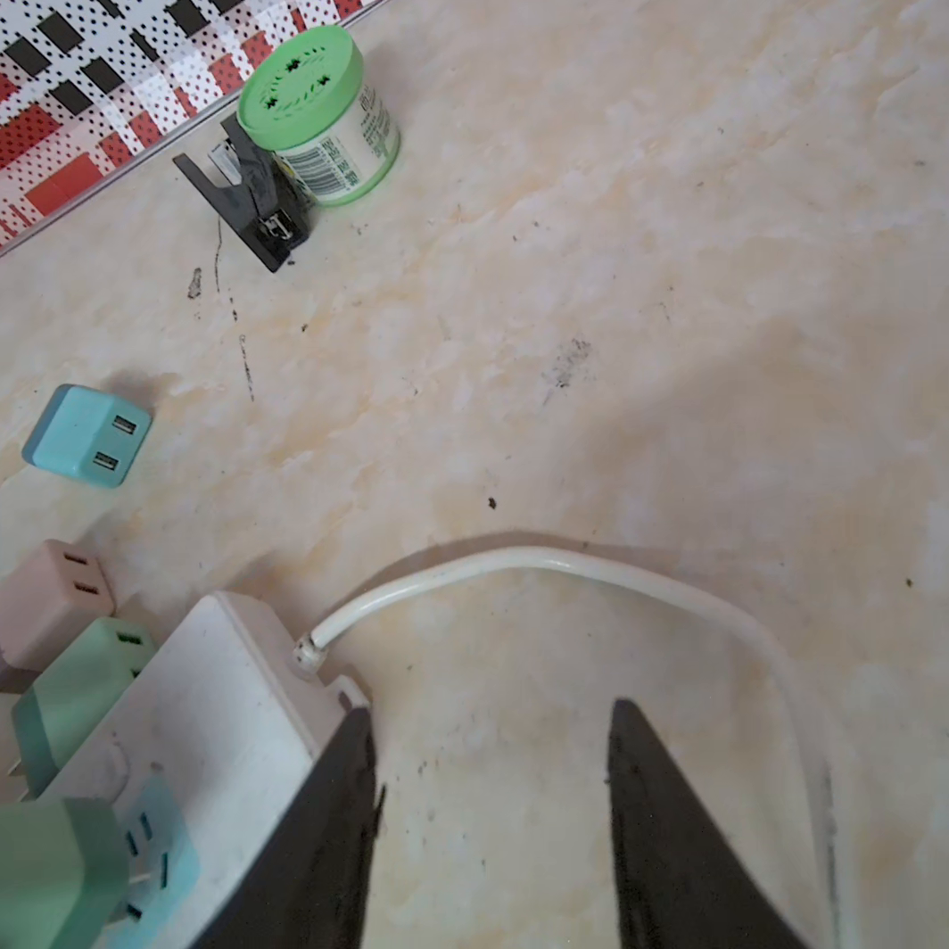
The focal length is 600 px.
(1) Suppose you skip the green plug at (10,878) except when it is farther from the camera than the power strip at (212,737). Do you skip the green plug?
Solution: yes
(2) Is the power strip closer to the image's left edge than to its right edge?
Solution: yes
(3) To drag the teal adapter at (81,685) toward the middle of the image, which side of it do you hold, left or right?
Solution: right
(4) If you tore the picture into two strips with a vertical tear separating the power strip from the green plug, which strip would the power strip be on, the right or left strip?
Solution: right
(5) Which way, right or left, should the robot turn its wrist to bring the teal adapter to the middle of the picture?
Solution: left
